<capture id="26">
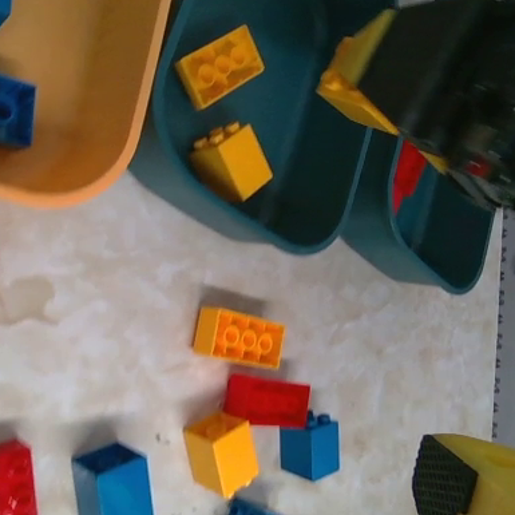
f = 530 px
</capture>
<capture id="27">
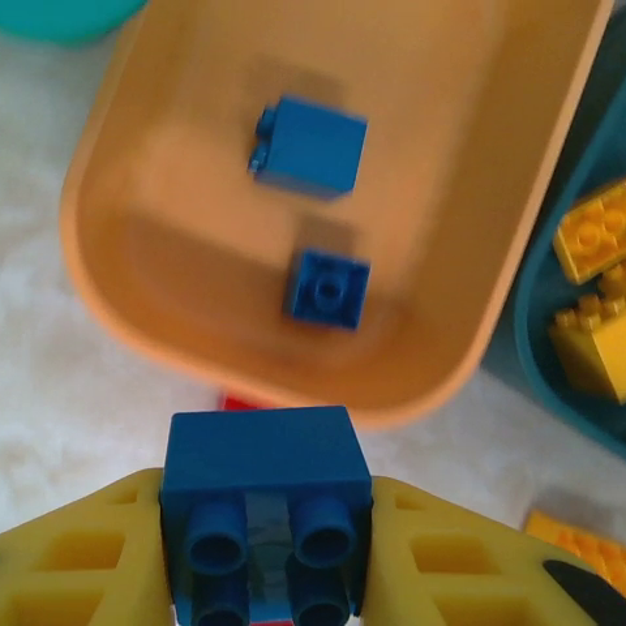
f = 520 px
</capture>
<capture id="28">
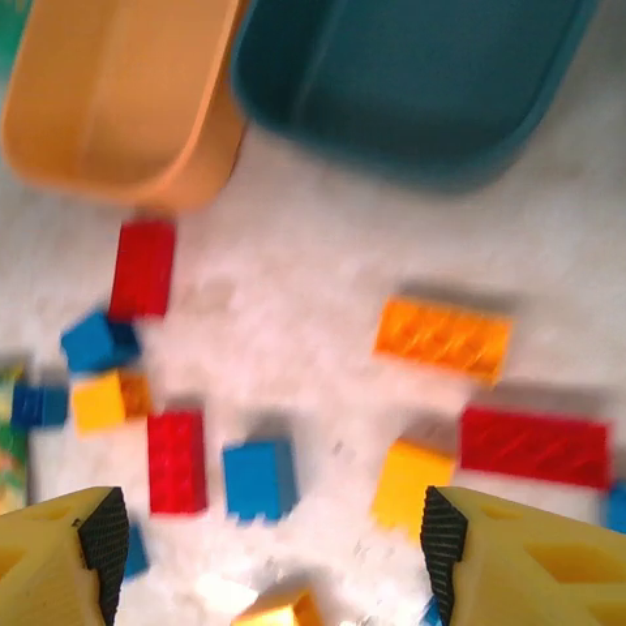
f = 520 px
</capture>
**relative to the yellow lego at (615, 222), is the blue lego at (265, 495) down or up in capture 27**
Down

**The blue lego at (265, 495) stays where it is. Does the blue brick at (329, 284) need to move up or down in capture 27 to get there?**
Down

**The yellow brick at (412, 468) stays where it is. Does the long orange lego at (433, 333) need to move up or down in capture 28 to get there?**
Down

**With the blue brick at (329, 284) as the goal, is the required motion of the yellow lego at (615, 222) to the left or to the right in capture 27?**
Left

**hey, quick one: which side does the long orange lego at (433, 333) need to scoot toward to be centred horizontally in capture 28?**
Left

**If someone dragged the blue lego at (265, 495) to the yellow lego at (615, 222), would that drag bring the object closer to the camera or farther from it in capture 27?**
Farther

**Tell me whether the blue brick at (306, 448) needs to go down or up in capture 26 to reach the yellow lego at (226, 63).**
Up

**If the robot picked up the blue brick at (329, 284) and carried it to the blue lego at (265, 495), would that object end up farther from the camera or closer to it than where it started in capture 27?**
Closer

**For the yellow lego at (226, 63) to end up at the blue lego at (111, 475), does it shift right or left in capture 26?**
Left

